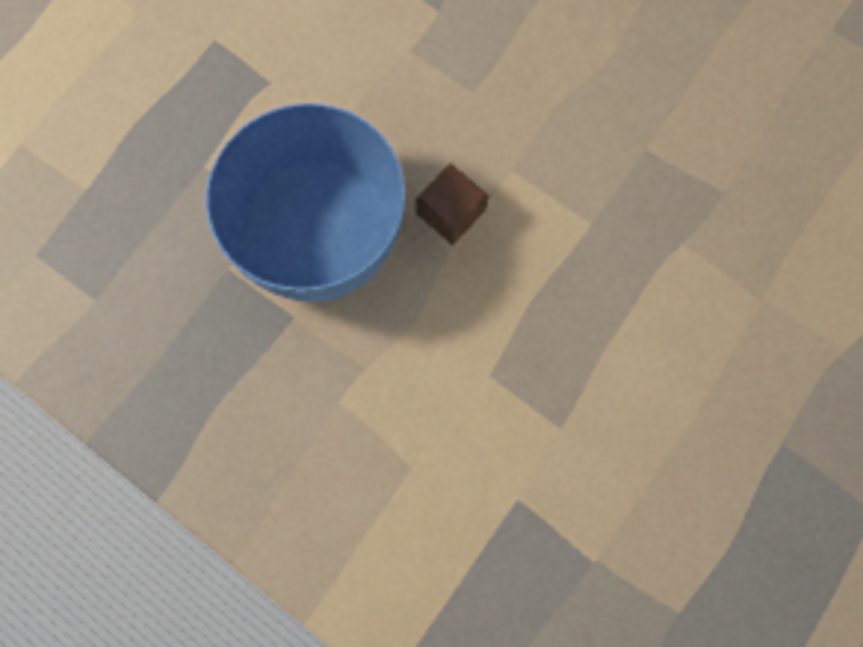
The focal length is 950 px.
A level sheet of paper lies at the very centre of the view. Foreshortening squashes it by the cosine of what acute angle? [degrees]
13 deg.
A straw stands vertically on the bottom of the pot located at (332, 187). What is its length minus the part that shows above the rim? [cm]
6.3 cm.
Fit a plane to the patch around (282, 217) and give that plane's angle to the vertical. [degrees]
90 deg.
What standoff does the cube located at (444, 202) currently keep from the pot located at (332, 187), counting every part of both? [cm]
1.0 cm.
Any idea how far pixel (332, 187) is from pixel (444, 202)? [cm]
7.9 cm.
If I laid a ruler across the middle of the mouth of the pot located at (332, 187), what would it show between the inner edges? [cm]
11.1 cm.
